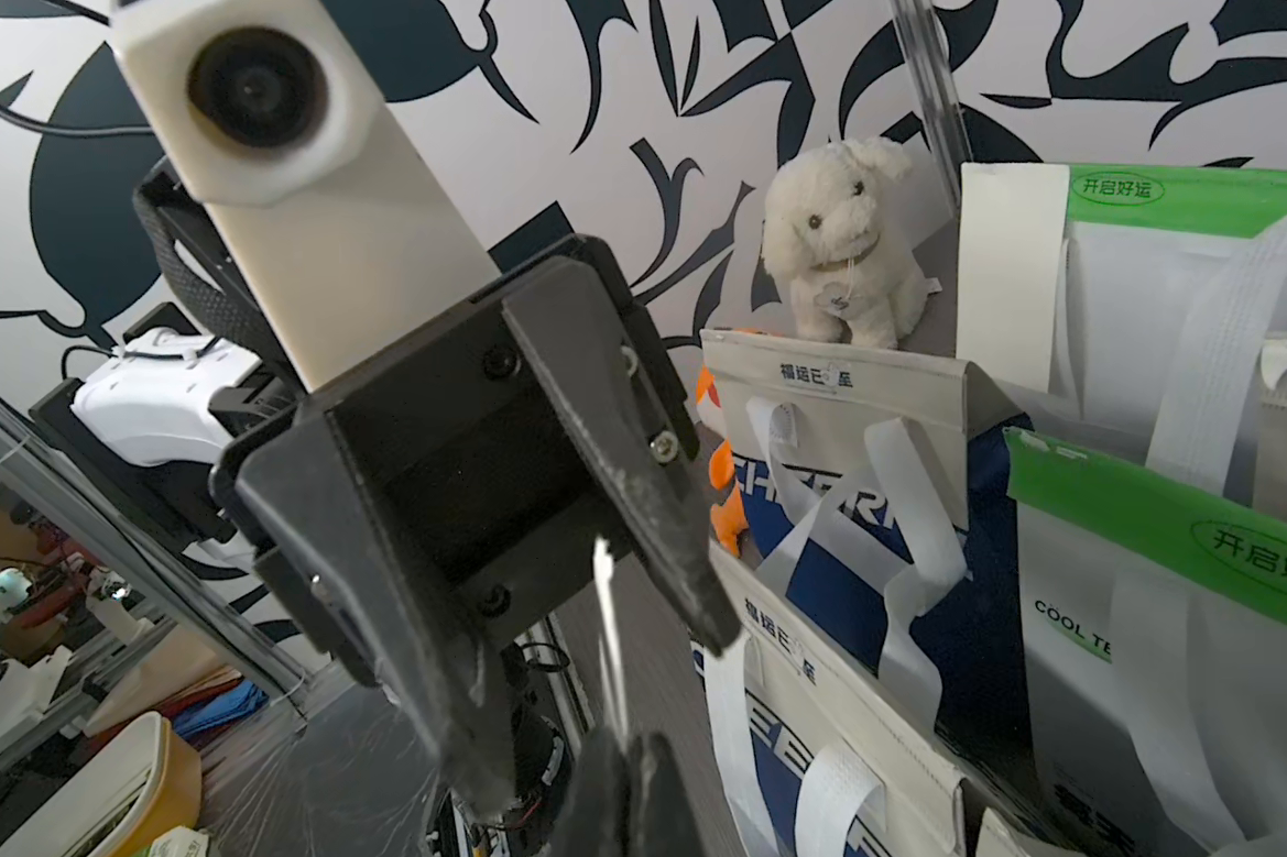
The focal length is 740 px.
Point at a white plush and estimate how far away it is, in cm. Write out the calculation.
Pixel: (841, 263)
Edge pixels: (764, 259), (901, 239)
Span in the image = sqrt((901 - 764)^2 + (259 - 239)^2) = 138 px
True span ≈ 14.7 cm
Distance from the camera = focal length * true span / span in the image = 740 * 14.7 / 138 = 78.8 cm
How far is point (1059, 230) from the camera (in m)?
0.46
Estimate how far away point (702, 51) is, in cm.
82.1
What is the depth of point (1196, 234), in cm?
39.2
